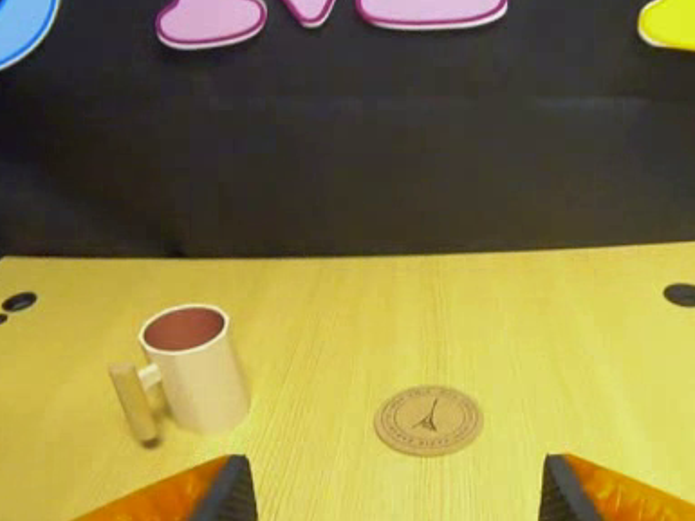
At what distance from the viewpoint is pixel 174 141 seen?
0.65 meters

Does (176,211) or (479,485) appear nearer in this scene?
(479,485)

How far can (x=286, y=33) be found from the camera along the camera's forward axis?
54.8 centimetres

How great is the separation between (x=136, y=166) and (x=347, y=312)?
325 mm

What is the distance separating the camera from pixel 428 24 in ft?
1.74

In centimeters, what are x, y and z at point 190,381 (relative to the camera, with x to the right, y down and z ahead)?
(-12.6, 11.1, 44.6)

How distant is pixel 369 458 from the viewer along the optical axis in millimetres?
436

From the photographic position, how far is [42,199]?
0.72 metres

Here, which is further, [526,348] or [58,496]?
[526,348]

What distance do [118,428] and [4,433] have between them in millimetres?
123

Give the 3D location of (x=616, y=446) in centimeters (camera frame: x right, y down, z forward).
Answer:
(20.8, 17.2, 40.6)

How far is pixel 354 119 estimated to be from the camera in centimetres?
61.5

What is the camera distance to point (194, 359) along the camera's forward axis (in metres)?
0.44

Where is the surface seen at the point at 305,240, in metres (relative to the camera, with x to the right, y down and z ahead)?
(-0.054, -0.028, 0.747)

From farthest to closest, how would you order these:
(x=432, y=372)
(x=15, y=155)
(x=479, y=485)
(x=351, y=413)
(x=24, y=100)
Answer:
(x=15, y=155), (x=24, y=100), (x=432, y=372), (x=351, y=413), (x=479, y=485)

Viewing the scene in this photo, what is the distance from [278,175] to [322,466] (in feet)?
1.27

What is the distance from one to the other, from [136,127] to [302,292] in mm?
298

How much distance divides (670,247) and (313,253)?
0.48 metres

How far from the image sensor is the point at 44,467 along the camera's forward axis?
0.43 m

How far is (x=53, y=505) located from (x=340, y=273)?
46.7cm

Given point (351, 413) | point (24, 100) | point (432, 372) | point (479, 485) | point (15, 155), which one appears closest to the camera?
point (479, 485)

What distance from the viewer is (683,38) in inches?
20.31

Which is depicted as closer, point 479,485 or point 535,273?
point 479,485
